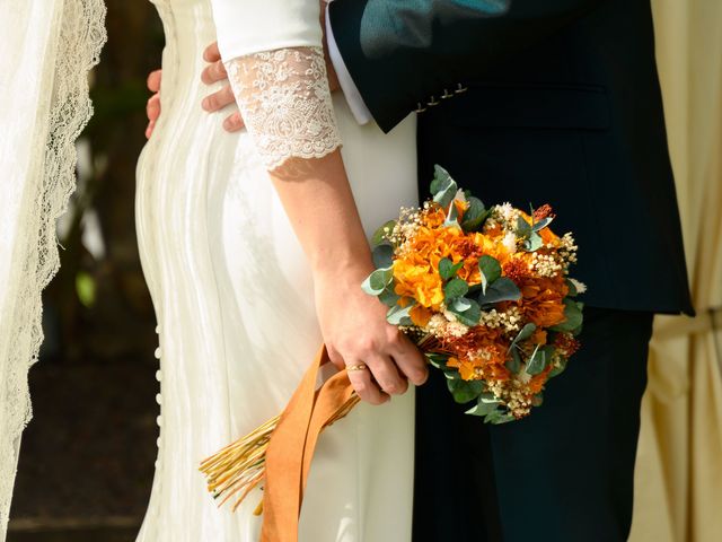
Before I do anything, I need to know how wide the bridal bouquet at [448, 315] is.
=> approx. 0.7 ft
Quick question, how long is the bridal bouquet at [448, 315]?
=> approx. 1.3 ft
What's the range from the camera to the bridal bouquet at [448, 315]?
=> approx. 4.9 ft
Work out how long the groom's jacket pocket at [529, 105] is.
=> approx. 0.5 ft
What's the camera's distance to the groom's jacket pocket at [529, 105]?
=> approx. 5.4 ft
